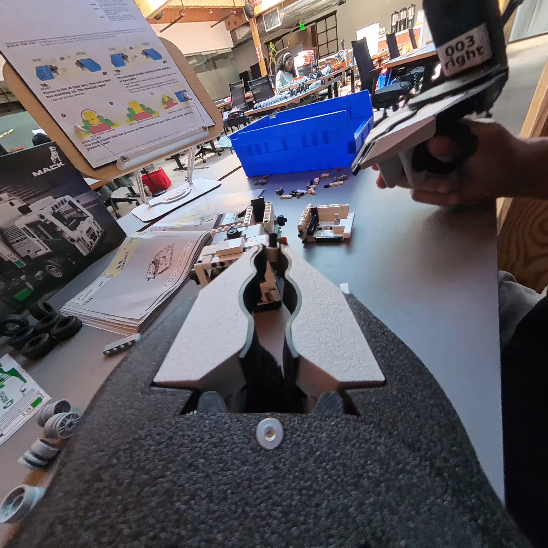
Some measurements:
Query: Looking at this photo, what's the depth of the spot at pixel (343, 339) (millimetres)?
Result: approx. 77mm
Query: distance from camera to the spot at pixel (100, 327) (millimetres)?
Result: approx. 285mm
Query: How far do you reckon the spot at pixel (442, 330) is from the spot at pixel (100, 327) (millimetres)?
Result: approx. 362mm
Query: How far away does the spot at pixel (129, 63) sit from the point where this was shot (millimetres)?
Result: approx. 479mm
Query: Tell me if the spot at pixel (269, 79) is beyond 1700mm from the camera. Yes or no?
Result: yes
